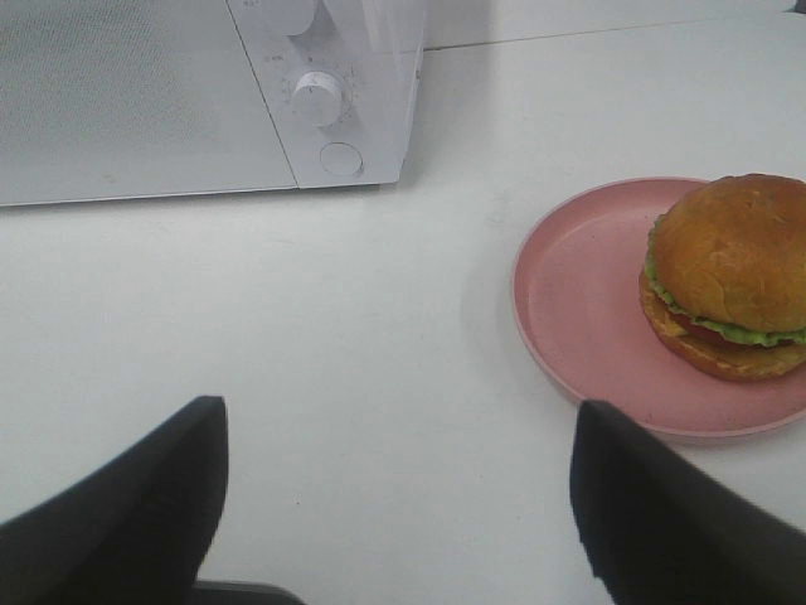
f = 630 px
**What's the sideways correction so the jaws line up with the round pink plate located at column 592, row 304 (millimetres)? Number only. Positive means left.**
-135

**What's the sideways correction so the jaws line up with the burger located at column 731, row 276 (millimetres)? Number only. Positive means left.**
-179

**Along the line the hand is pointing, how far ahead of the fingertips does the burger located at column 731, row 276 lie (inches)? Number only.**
8.3

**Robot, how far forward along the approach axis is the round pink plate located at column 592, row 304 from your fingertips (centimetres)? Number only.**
29.1

